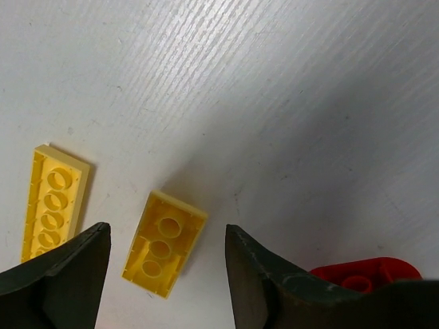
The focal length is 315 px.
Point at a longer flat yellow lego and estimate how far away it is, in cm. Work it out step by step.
Location: (54, 204)
Opposite edges: (27, 202), (80, 208)
Span in the image = sqrt((80 - 27)^2 + (208 - 202)^2) = 53 px
Actual span ≈ 3.5 cm
Distance from the camera = focal length * actual span / span in the image = 315 * 3.5 / 53 = 20.8 cm
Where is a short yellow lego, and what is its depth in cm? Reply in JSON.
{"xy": [163, 254], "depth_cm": 17.7}
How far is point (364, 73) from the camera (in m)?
0.13
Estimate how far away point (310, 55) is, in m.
0.13
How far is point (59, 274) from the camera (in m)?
0.09
